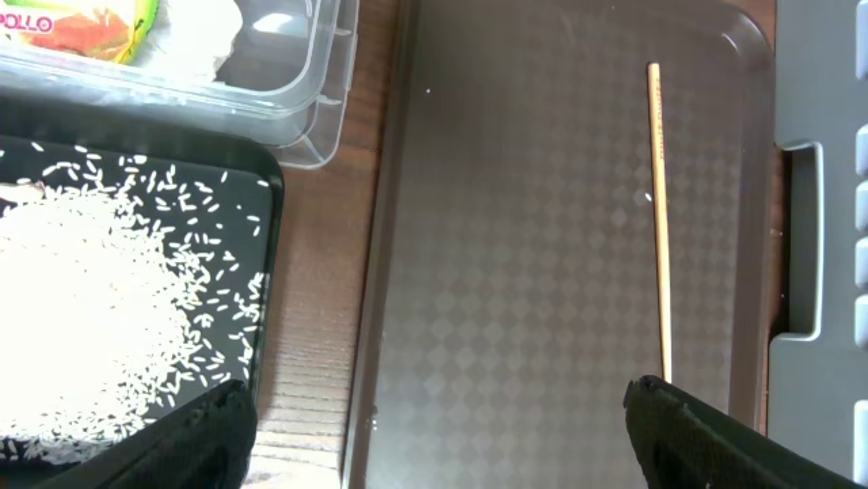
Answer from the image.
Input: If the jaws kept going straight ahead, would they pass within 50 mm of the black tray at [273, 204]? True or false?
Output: false
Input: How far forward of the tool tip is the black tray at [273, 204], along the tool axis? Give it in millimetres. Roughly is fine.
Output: 174
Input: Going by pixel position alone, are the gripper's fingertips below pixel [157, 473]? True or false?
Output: false
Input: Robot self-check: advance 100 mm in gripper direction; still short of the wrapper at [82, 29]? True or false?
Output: true
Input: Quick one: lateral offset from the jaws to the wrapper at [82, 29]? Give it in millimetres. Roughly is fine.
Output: left 177
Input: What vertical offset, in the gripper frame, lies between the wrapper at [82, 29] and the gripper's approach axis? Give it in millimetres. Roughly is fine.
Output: up 73
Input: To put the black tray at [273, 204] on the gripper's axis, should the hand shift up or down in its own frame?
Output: down
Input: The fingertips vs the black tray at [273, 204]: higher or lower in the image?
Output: lower
